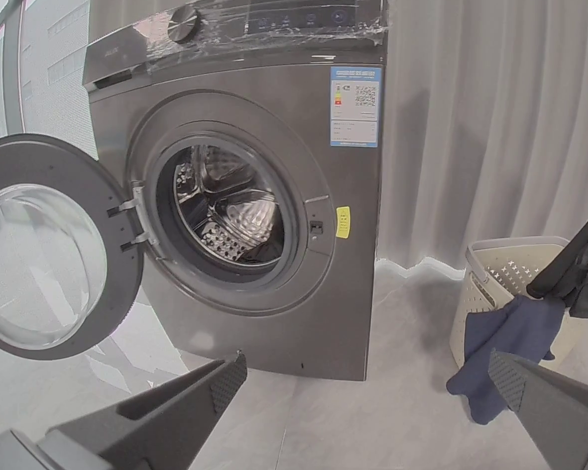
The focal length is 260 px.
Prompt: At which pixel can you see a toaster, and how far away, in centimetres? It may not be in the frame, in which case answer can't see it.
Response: can't see it

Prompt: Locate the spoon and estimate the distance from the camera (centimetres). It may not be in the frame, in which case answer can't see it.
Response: can't see it

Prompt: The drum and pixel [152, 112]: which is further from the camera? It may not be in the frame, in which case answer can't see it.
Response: the drum

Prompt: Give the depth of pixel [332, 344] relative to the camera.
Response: 56 cm

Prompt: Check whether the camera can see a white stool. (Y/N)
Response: N

